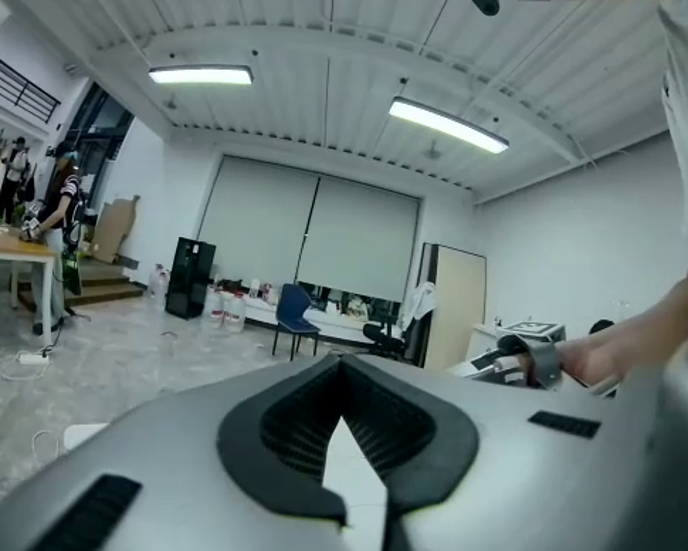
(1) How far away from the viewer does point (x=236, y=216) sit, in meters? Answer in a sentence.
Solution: Looking through the camera, point (x=236, y=216) is about 3.296m away.
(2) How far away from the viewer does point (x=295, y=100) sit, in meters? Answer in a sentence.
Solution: Looking through the camera, point (x=295, y=100) is about 2.063m away.
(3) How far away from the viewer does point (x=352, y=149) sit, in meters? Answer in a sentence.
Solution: Looking through the camera, point (x=352, y=149) is about 3.034m away.
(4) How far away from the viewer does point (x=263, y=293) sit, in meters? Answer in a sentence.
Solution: Looking through the camera, point (x=263, y=293) is about 3.417m away.
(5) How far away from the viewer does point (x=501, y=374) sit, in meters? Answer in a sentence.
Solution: Looking through the camera, point (x=501, y=374) is about 0.191m away.
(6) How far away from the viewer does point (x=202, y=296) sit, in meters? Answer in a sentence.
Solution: Looking through the camera, point (x=202, y=296) is about 2.824m away.
